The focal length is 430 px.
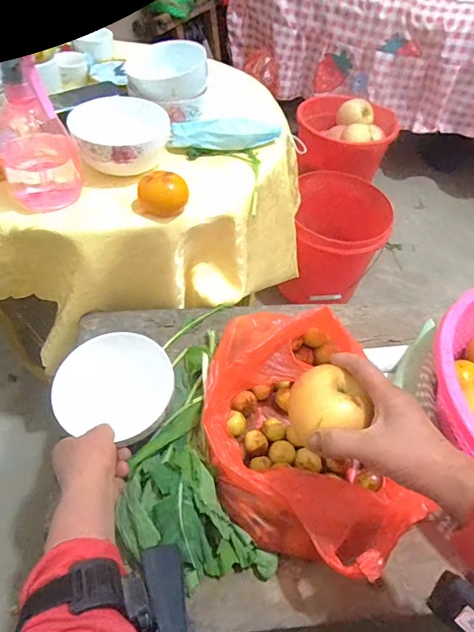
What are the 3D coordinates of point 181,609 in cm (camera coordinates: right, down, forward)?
(-3.8, 20.3, 29.5)

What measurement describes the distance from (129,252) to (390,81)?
1.13m

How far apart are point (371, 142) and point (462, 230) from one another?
0.46 metres

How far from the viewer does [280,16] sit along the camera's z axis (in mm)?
1285

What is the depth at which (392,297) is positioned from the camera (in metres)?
1.14

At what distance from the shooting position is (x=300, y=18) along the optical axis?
125.6cm

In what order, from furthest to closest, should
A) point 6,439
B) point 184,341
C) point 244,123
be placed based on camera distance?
1. point 6,439
2. point 244,123
3. point 184,341

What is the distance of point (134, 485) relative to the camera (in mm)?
422

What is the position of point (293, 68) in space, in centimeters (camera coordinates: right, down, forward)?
(18.1, -79.1, 136.4)

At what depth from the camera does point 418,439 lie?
12.46 inches

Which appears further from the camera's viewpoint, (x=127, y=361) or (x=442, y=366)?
(x=127, y=361)

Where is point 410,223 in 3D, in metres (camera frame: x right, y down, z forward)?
(0.528, -0.280, 1.297)

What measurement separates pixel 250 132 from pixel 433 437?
50.6 centimetres

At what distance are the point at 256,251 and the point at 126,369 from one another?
29.1 centimetres

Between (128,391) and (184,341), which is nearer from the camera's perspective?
(128,391)

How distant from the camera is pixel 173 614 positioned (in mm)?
292

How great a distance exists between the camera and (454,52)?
1.16 metres

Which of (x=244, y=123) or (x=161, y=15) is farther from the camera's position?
(x=161, y=15)

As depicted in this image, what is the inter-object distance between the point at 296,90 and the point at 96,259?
1186 millimetres

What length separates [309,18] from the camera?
1250 millimetres

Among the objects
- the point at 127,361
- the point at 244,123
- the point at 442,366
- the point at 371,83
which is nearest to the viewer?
the point at 442,366

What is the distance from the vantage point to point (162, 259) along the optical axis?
565 millimetres

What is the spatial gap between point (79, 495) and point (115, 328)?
0.28 meters
